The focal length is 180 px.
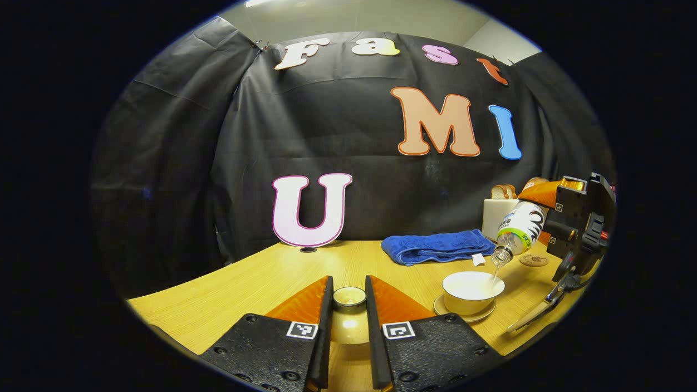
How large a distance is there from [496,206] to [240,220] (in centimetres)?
101.5

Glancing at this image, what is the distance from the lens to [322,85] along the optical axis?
0.658 meters

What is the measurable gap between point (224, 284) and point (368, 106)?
31.31 inches

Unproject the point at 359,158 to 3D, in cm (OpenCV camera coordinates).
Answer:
(4.2, -16.5, 68.4)

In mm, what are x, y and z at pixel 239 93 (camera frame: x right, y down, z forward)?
(-556, -591, 635)

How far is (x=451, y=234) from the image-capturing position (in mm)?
553

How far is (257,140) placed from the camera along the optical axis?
677mm

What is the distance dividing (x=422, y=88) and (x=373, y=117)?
293mm

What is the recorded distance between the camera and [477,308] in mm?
132

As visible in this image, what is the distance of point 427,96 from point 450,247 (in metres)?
0.677

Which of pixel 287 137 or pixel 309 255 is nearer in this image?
pixel 309 255

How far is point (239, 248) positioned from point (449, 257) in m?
0.781

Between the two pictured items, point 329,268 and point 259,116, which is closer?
point 329,268

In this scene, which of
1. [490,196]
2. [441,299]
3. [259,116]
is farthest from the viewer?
[259,116]

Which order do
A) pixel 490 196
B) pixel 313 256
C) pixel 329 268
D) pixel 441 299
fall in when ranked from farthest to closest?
pixel 490 196, pixel 313 256, pixel 329 268, pixel 441 299

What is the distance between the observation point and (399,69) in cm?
60.8

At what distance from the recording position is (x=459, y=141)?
1.978 ft

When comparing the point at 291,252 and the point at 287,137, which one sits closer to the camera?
the point at 291,252

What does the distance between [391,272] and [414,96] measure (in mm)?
718

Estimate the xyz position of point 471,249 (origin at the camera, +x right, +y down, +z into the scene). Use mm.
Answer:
(373, 181, 424)

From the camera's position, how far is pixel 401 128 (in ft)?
2.072

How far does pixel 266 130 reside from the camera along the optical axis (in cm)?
69.6

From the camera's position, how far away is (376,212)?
70.0 centimetres
